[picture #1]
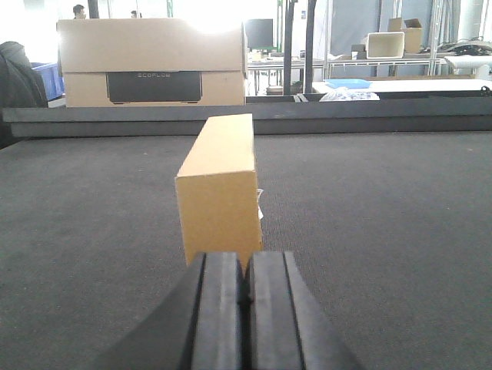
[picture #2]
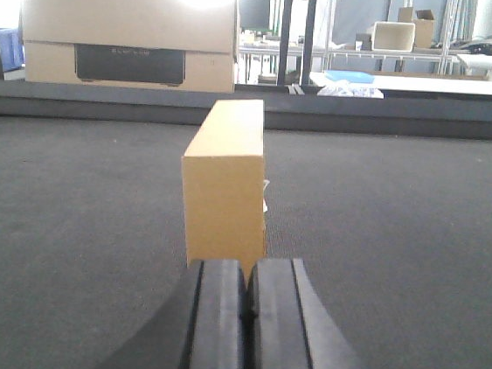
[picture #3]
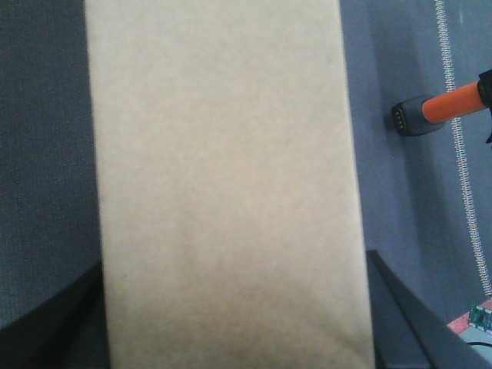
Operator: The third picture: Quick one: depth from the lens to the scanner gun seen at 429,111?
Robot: The depth is 483 millimeters.
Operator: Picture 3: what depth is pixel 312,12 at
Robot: Maybe 80 millimeters.
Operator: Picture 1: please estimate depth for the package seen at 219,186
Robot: I'd estimate 249 millimeters.
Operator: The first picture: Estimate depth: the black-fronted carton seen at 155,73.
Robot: I'd say 1001 millimeters.
